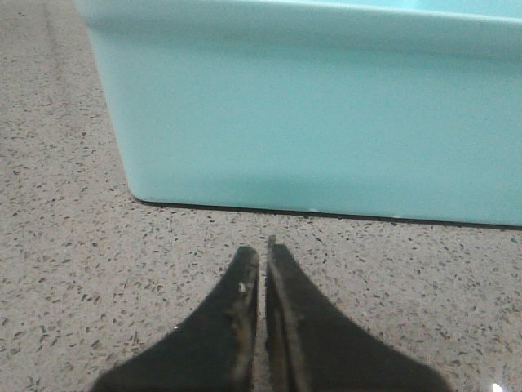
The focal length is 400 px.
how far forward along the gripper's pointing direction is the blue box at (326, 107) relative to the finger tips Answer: 65 millimetres
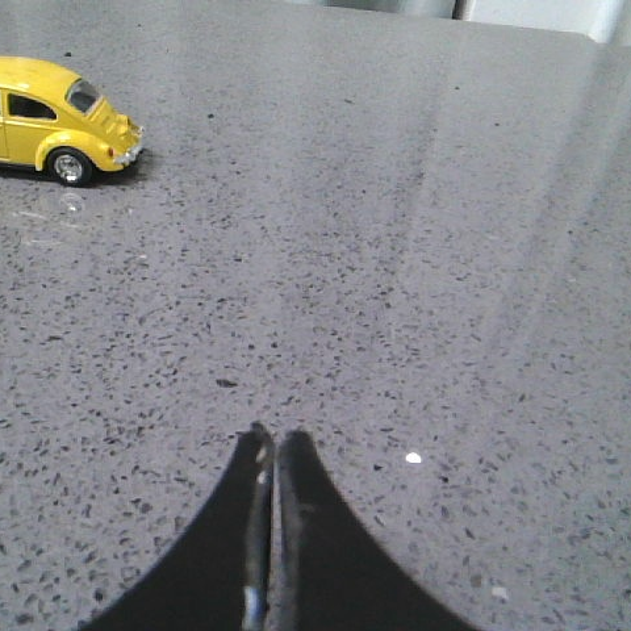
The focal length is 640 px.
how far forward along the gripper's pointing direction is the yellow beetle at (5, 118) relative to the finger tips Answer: 175 millimetres
